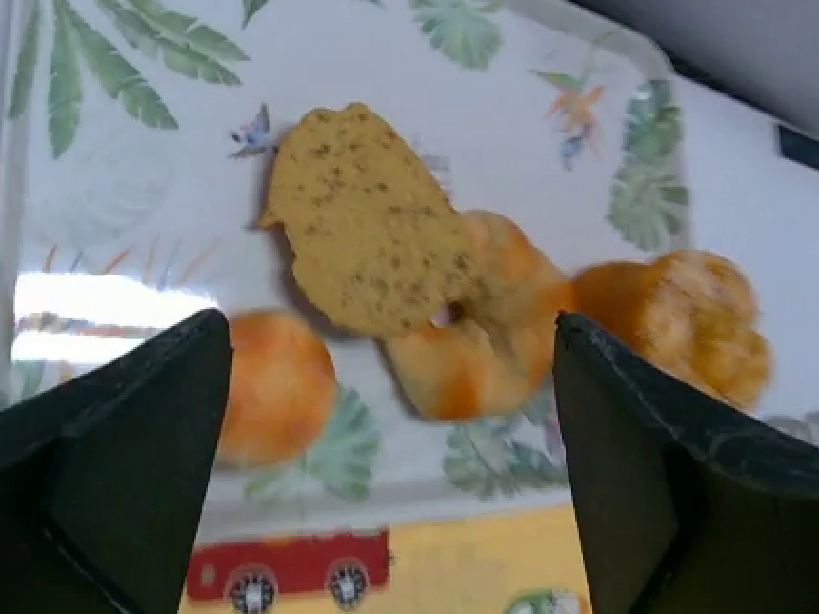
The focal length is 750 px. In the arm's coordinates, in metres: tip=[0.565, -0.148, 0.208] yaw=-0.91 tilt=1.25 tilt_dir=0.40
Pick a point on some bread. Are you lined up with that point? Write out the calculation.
Bread: pixel (378, 237)
Spot straight below the gripper: (115, 386)
Offset right in the image ~ 0.090 m
Offset up in the image ~ 0.065 m
Image right, in the arm's axes = (cos(yaw), sin(yaw)) = (cos(-0.91), sin(-0.91)) = (0.614, -0.790)
Image up, in the arm's axes = (-sin(yaw), cos(yaw)) = (0.790, 0.614)
Move = offset right * image right + offset up * image up = 0.090 * (0.614, -0.790) + 0.065 * (0.790, 0.614) = (0.107, -0.031) m
Target = tip + move = (0.565, -0.148) + (0.107, -0.031) = (0.672, -0.179) m
Length of the move = sqrt(0.107**2 + (-0.031)**2) = 0.111 m
Lined up (within 0.02 m)? 0.111 >= 0.02, so no
